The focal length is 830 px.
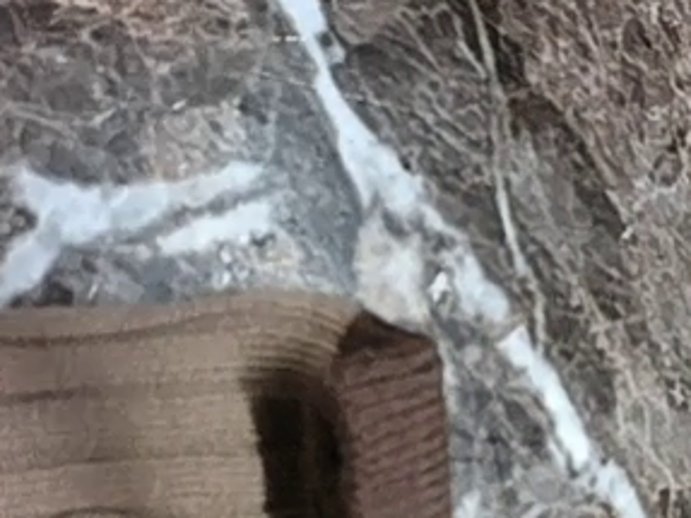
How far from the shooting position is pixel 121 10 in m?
0.094

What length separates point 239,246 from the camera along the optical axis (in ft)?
0.319

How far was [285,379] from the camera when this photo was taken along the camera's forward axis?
0.285 feet

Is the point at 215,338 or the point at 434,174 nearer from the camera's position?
the point at 215,338

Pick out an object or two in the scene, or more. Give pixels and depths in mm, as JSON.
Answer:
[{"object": "cuff", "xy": [396, 504], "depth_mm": 85}]

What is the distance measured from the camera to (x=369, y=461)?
0.278 ft

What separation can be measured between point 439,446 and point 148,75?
0.054 meters

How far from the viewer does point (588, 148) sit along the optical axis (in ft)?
0.418

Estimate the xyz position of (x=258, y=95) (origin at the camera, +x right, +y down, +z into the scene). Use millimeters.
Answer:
(-11, -20, 101)

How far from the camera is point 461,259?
11.2 cm

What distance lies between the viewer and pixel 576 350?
0.394 ft

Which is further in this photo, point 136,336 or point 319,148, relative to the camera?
point 319,148

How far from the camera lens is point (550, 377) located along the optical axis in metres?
0.117

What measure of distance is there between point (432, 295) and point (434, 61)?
0.034 metres

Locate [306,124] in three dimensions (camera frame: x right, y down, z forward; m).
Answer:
(-0.005, -0.017, 0.104)

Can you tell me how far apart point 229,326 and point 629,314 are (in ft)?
0.233

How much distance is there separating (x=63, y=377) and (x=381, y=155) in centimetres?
5.2

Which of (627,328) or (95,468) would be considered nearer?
(95,468)
